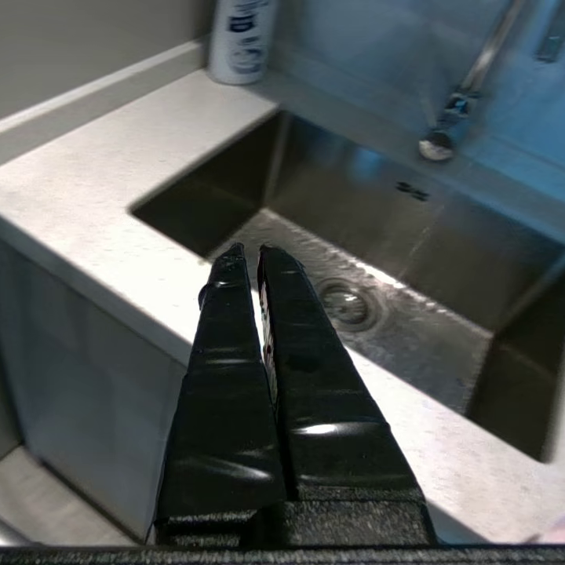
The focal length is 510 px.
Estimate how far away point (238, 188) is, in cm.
83.3
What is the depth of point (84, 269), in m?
0.52
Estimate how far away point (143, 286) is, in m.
0.52
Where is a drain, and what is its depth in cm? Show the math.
Pixel: (348, 307)
Edge pixels: (335, 279), (363, 329)
Apparent span = √((363 − 335)² + (329 − 279)²) = 57 px
True span ≈ 10.0 cm
Depth = focal length × true span ÷ apparent span = 510 × 10.0 ÷ 57 = 89.5 cm
